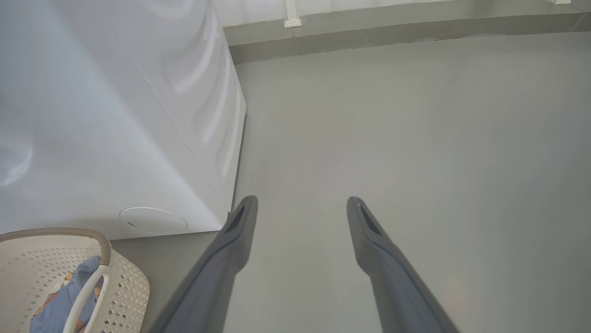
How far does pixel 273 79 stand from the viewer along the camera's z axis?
2.490 feet

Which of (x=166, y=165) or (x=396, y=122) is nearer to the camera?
(x=166, y=165)

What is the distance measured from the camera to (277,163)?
52.7cm

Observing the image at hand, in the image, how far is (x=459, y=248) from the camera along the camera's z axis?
0.36 metres

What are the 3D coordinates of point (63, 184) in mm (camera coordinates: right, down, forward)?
(-305, 23, 288)

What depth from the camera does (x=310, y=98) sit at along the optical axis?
671 millimetres

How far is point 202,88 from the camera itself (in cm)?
36.8

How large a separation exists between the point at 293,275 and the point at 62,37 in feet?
1.25

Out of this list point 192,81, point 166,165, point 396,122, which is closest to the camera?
point 166,165

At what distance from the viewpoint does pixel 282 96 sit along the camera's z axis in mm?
693

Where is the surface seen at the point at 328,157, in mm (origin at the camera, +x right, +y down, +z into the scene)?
(76, -21, 518)

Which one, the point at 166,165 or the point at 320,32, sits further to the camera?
the point at 320,32

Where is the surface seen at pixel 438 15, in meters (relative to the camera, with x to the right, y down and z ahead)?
(0.527, -0.553, 0.805)

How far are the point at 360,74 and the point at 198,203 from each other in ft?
2.04

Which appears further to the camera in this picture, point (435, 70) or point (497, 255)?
point (435, 70)

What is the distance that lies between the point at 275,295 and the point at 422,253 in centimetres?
24.2

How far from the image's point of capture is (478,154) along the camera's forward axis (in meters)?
0.47

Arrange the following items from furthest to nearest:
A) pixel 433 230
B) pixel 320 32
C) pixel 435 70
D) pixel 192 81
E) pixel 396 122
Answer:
pixel 320 32, pixel 435 70, pixel 396 122, pixel 433 230, pixel 192 81

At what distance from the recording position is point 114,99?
0.20 metres

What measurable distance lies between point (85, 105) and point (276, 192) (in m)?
0.33

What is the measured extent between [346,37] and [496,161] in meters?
0.62

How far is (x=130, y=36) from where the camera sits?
21.5 centimetres

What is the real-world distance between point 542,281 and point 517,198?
0.479ft
